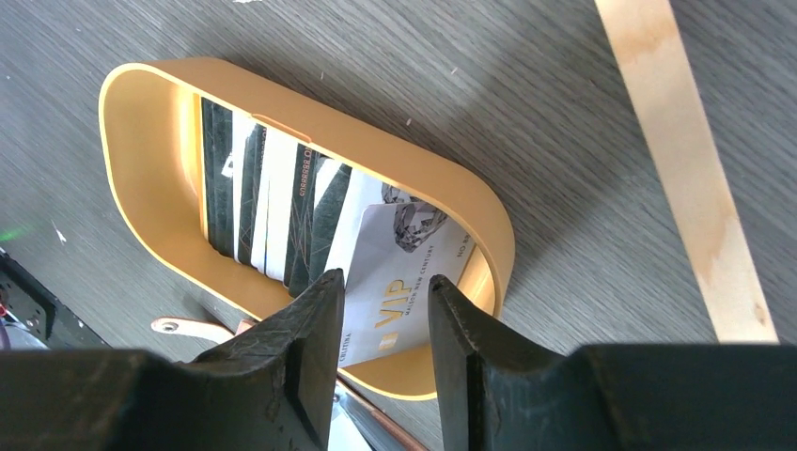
The white VIP card at column 414, row 246: still ahead of the fingertips after they advance 2.6 cm in the direction they face?
no

How big is the sideways gap from the hand to the white VIP card at column 414, row 246, and which way in centimeters? Reply in plain English.
The left/right displacement of the white VIP card at column 414, row 246 relative to the tool tip is 1.1 cm right.

